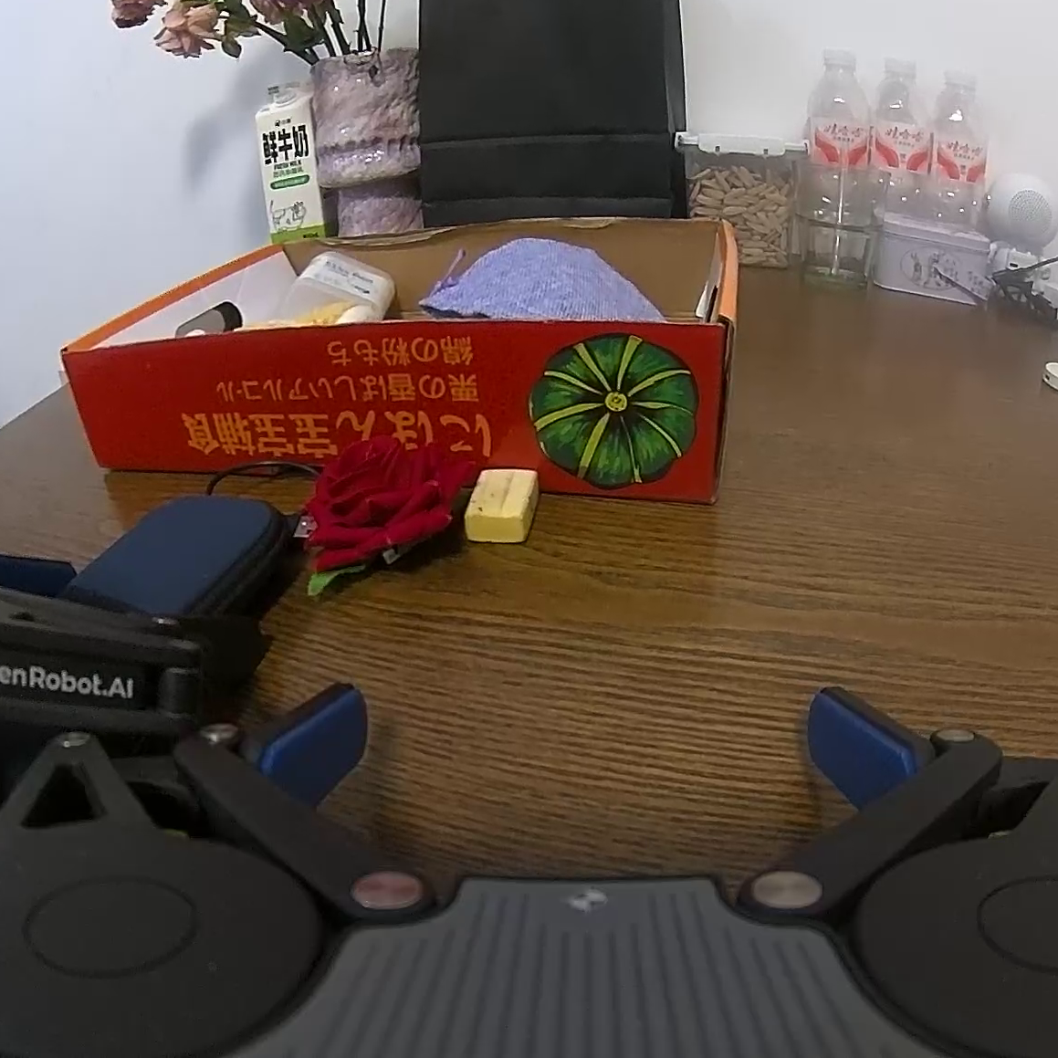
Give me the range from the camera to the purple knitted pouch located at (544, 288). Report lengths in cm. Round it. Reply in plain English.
The camera is separated from the purple knitted pouch located at (544, 288) by 32 centimeters.

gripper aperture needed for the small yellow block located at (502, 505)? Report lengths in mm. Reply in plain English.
The small yellow block located at (502, 505) has a width of 25 millimeters.

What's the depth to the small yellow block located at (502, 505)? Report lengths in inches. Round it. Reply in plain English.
From where the picture was taken, the small yellow block located at (502, 505) is about 10 inches away.

